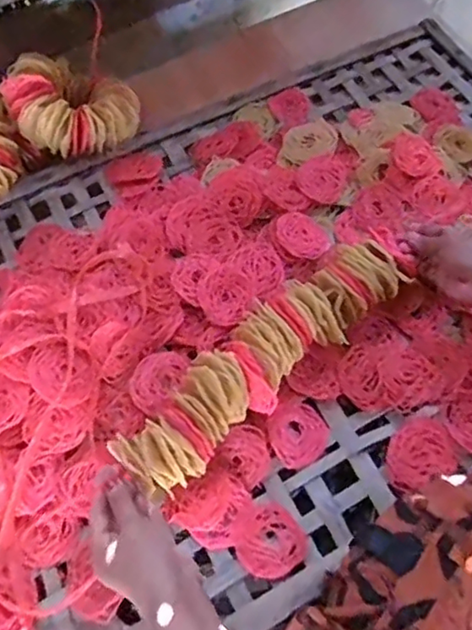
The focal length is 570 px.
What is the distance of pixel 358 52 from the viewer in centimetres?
85.2

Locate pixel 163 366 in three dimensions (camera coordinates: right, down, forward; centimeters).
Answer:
(-8.0, 5.4, 65.2)

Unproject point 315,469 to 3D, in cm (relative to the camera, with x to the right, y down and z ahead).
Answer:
(8.2, 15.5, 62.1)

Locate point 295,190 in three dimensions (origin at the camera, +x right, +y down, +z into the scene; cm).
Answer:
(7.7, -16.0, 71.6)

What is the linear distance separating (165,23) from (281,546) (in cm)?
80.8

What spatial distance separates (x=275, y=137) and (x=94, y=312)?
0.35 m

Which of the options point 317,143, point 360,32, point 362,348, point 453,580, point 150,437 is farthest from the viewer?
point 360,32

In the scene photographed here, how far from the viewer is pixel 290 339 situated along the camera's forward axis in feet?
1.97

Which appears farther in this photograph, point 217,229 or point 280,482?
point 217,229

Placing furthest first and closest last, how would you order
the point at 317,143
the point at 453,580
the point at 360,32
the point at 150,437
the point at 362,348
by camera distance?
the point at 360,32 > the point at 317,143 > the point at 362,348 > the point at 150,437 > the point at 453,580

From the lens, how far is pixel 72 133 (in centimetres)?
73.2

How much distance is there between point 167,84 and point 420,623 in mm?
799

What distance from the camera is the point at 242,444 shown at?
622 millimetres

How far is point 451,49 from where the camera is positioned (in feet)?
2.69

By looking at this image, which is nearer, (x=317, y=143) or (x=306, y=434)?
(x=306, y=434)

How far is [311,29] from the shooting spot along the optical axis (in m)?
0.87

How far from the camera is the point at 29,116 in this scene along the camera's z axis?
2.316 ft

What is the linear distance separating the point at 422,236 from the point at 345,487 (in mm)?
283

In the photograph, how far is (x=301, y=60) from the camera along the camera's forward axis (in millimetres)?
872

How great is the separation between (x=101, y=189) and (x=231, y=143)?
0.619 feet

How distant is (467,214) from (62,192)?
53.3cm

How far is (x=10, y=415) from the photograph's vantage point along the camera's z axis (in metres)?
0.61

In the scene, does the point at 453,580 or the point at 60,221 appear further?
the point at 60,221
